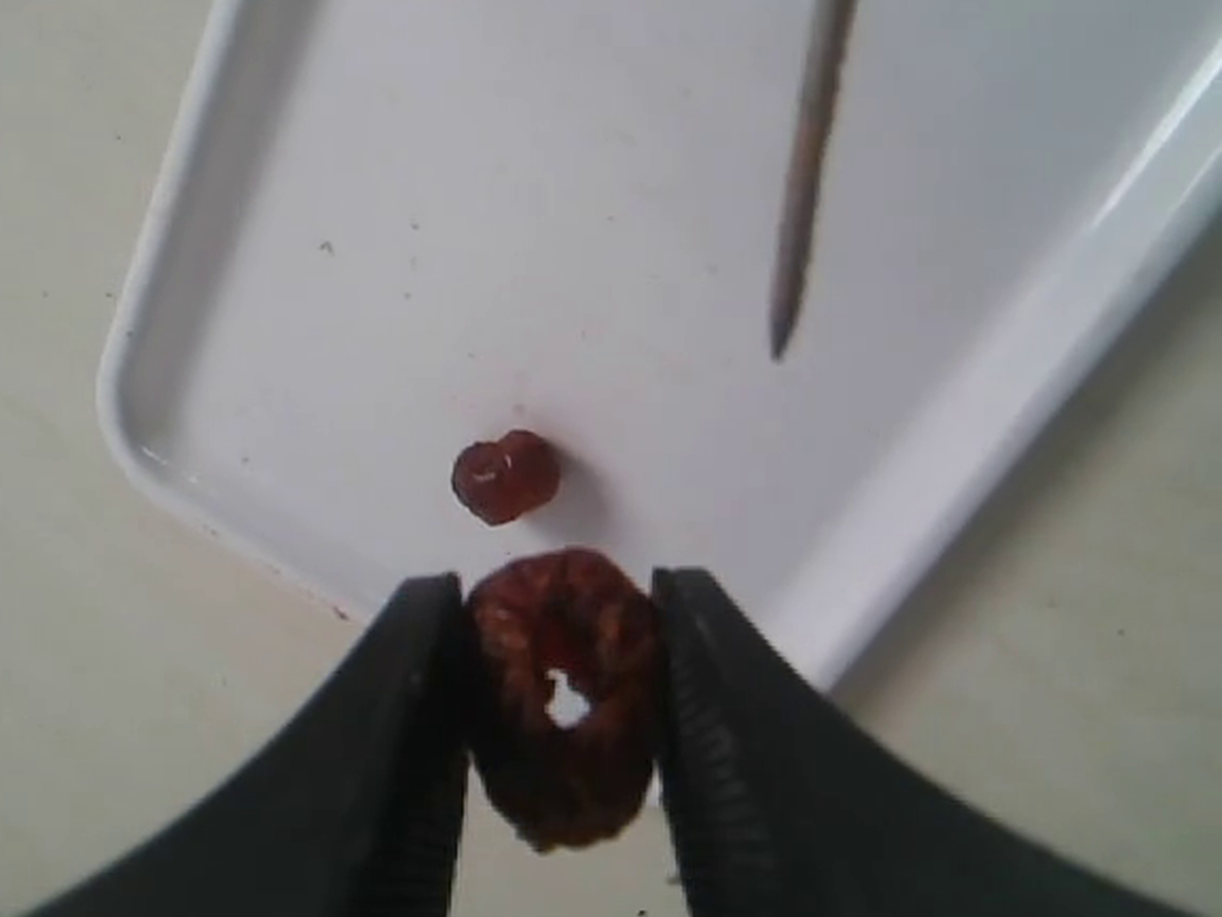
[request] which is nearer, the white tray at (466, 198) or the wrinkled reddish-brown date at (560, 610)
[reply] the wrinkled reddish-brown date
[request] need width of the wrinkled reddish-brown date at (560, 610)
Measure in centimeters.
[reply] approx. 1.9 centimeters
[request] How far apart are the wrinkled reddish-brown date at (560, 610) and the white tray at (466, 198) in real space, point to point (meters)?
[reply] approx. 0.141 meters
